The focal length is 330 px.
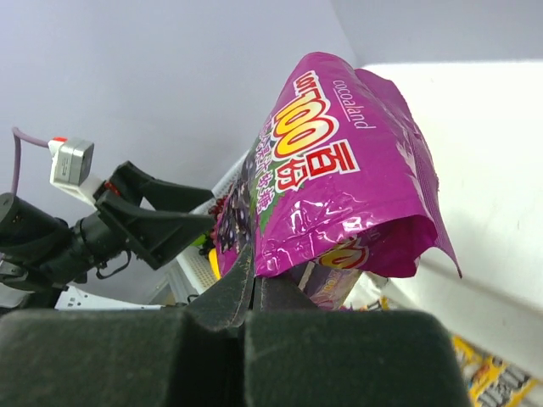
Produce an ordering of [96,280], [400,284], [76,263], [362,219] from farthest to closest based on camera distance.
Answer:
[96,280] → [400,284] → [76,263] → [362,219]

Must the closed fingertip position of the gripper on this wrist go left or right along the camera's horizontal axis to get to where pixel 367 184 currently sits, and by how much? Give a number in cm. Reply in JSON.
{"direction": "right", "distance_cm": 3.1}

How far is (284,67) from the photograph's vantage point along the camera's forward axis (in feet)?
2.79

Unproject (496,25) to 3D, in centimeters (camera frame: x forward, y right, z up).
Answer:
(53.3, 36.1, 29.1)

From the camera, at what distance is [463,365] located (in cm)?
46.7

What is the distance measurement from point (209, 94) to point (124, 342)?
826mm

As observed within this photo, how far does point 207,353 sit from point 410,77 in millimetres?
372

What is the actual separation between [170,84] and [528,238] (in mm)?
727

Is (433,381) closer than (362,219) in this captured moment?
Yes

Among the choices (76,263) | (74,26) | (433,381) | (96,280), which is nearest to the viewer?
(433,381)

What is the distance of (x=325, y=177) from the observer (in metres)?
0.09

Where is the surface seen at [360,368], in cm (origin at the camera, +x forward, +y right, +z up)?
(3.0, 0.8, -1.5)

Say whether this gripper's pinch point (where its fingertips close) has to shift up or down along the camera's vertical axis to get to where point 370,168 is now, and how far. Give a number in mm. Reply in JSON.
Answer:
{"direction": "up", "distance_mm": 30}

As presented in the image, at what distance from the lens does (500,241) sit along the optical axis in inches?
8.77

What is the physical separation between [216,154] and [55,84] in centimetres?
38.0

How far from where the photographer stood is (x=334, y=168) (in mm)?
95

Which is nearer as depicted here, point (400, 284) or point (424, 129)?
point (424, 129)

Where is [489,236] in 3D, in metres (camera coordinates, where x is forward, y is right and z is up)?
(0.228, 0.149, -0.022)

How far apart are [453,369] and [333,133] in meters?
0.08

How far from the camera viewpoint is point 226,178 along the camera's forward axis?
888mm

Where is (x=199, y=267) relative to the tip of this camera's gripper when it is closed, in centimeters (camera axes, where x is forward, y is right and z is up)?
(65.9, -17.3, -13.1)

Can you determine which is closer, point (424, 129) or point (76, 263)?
point (424, 129)

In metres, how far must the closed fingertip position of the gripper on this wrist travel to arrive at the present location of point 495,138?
0.23

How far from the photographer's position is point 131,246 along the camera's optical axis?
0.36 meters

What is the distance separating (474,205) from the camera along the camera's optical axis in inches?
9.63

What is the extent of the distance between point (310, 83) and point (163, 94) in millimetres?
706

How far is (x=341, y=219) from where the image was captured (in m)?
0.09
